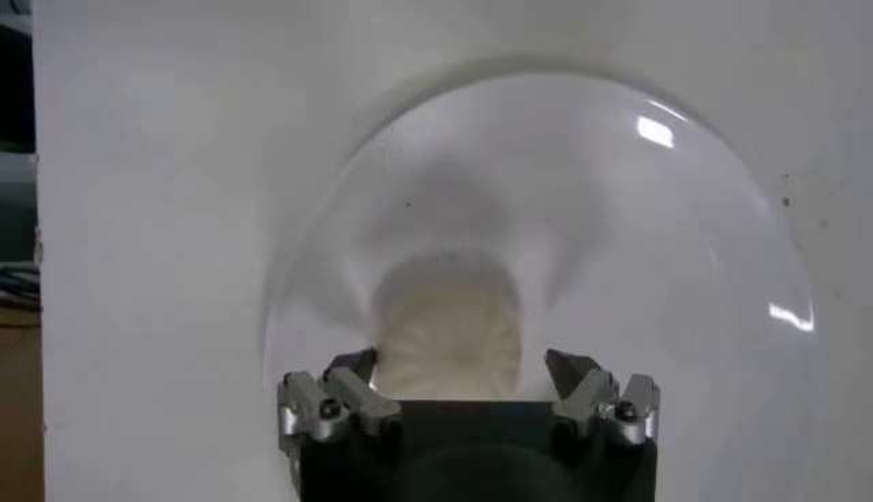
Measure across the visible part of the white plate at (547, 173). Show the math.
True size ≈ 31.9 cm
Opposite edges: (324, 199), (818, 344)
Apparent size = √((818 - 324)² + (344 - 199)²) = 515 px
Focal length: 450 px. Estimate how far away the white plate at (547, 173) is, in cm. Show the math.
Distance from the camera = focal length × true size / apparent size = 450 × 31.9 / 515 = 27.9 cm
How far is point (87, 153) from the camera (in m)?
0.237
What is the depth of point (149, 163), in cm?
24.0
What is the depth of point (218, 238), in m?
0.243
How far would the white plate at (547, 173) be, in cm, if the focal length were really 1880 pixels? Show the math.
Distance from the camera = focal length × true size / apparent size = 1880 × 31.9 / 515 = 116.5 cm
